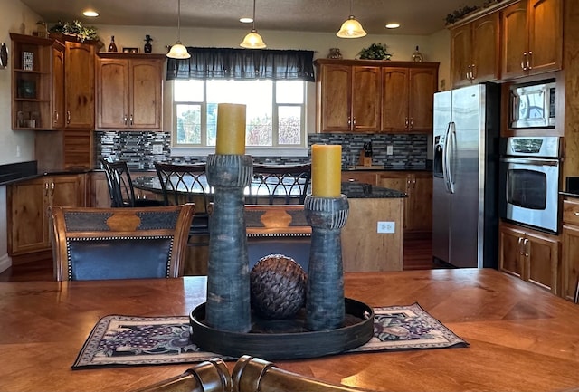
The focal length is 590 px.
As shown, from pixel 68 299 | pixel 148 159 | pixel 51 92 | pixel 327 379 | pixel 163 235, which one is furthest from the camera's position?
pixel 148 159

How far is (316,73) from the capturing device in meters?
7.78

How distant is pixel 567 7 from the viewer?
4.14 m

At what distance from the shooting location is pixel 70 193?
6.56 meters

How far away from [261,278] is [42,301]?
617 mm

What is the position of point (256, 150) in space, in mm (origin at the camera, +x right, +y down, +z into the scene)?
(-438, -600, 7840)

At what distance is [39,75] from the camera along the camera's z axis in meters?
6.37

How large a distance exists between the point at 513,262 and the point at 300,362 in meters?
4.15

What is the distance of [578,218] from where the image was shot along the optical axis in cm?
395

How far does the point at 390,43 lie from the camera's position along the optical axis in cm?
802

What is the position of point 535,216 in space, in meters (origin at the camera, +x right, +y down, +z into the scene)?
(1.85, 0.16, 4.44)

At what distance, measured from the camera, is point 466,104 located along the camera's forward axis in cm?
511

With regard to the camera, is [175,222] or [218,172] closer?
[218,172]

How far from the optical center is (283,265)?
3.76 feet

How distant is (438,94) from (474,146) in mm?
928

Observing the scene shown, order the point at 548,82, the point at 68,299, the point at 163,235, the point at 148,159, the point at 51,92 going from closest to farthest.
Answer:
the point at 68,299, the point at 163,235, the point at 548,82, the point at 51,92, the point at 148,159

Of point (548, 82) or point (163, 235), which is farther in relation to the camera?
point (548, 82)

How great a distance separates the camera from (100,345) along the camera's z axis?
1.10 metres

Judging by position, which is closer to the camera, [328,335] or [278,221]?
[328,335]

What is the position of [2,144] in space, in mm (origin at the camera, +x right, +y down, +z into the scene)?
(-2773, -498, 5703)

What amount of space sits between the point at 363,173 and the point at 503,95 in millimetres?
2660

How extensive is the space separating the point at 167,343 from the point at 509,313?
2.49 feet

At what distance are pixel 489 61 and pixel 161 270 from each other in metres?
4.15
